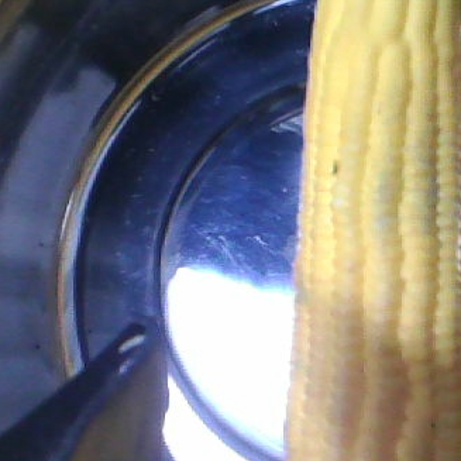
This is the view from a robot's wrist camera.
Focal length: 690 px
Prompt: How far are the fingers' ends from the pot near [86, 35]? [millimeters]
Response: Around 125 mm to the pot near [86, 35].

